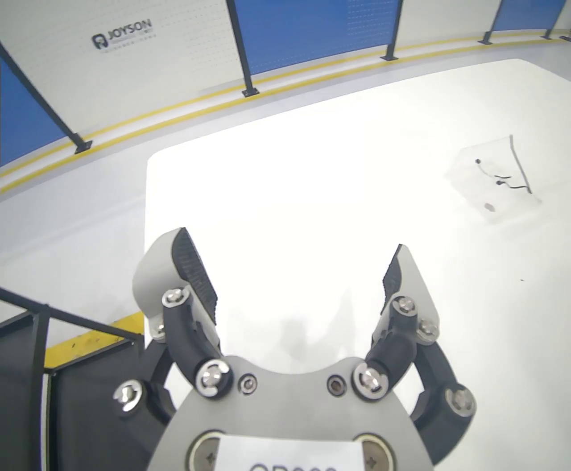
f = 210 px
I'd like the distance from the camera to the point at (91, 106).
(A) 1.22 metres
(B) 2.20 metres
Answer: A
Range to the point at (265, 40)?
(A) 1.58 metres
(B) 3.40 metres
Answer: A
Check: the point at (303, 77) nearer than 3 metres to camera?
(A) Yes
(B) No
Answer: A
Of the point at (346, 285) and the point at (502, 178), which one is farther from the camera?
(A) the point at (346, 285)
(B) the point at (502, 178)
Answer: B
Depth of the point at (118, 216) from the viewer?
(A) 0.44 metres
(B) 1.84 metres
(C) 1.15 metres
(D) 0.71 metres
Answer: C
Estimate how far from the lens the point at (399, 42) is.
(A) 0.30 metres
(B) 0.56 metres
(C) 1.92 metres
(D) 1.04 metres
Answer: C
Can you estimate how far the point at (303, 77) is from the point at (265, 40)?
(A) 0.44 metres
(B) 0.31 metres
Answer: A
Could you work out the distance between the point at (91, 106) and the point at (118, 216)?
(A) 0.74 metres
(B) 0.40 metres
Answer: A
